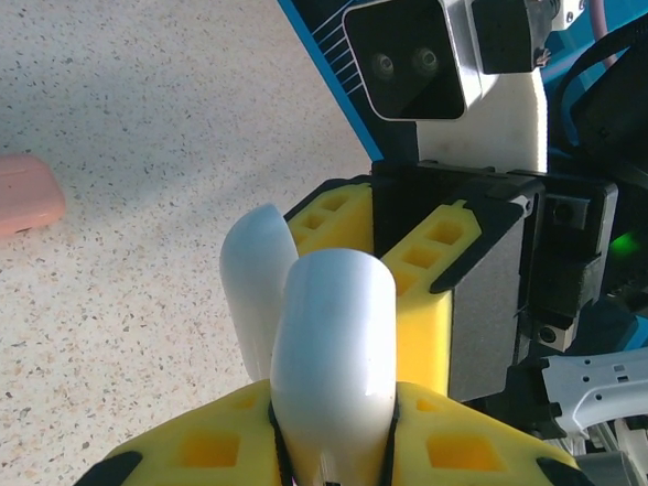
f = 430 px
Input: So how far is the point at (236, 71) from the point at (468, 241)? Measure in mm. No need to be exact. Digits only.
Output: 441
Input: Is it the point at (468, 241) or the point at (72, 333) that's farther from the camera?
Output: point at (72, 333)
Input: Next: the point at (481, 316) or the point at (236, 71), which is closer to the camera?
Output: point at (481, 316)
